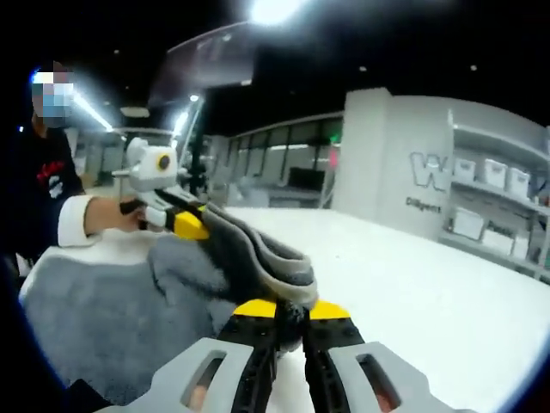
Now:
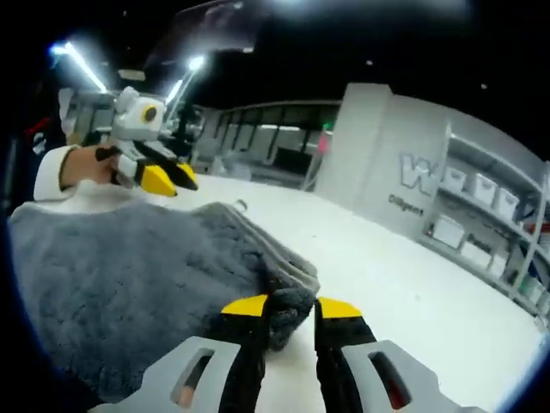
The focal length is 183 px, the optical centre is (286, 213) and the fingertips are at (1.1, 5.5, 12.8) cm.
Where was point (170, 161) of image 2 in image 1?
[192, 205]
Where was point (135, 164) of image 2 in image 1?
[164, 214]
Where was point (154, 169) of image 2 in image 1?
[184, 217]
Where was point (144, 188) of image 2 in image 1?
[178, 234]
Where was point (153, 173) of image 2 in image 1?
[185, 221]
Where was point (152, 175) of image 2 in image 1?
[184, 222]
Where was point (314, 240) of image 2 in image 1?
[337, 260]
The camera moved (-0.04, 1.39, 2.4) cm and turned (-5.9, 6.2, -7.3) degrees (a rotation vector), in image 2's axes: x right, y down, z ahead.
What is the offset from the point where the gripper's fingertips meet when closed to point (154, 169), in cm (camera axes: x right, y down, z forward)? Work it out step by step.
Same point in image 1: (184, 217)
Lens distortion: too large to triangulate
Depth by eye ≈ 15.9 cm
Right of the camera ≈ -14.6 cm
Down from the camera ≈ -4.8 cm
From the fingertips = (right, down, depth) - fingertips = (-14.6, -4.8, 15.9) - (1.1, 5.5, 12.8) = (-15.7, -10.3, 3.1) cm
Between the fingers? no
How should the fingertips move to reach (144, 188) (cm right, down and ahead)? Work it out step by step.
Same point in image 1: (178, 234)
Lens distortion: too large to triangulate
Depth by eye ≈ 16.1 cm
Right of the camera ≈ -16.1 cm
Down from the camera ≈ -2.8 cm
From the fingertips = (right, down, depth) - fingertips = (-16.1, -2.8, 16.1) - (1.1, 5.5, 12.8) = (-17.2, -8.3, 3.3) cm
Between the fingers? no
